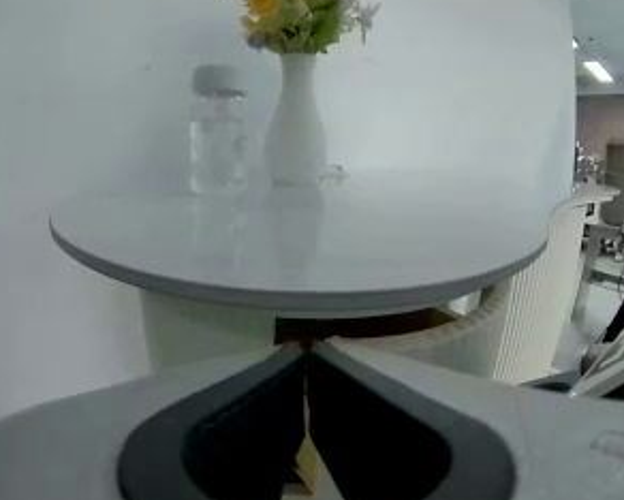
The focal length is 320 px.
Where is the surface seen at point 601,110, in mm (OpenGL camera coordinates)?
(5610, 2429, -4531)

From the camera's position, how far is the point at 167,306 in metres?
0.267

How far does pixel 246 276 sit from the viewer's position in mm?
147

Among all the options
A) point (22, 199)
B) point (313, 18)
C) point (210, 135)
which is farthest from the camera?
point (22, 199)

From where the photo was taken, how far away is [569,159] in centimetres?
180.6

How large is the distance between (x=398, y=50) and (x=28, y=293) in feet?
3.720

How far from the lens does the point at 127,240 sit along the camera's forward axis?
0.189 m

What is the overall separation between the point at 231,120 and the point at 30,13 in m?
0.533

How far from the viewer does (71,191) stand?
1.768 feet

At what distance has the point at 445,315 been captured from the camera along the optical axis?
1.219 feet

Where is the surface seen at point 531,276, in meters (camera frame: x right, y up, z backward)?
(0.566, -0.087, -0.754)

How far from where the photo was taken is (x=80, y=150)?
524 mm

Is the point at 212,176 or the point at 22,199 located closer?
the point at 212,176

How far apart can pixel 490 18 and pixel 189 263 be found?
1.549 m

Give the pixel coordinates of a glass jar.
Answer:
(216, 131)

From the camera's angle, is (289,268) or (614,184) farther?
(614,184)

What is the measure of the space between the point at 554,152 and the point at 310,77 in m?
1.911

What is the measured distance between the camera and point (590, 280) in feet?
6.752
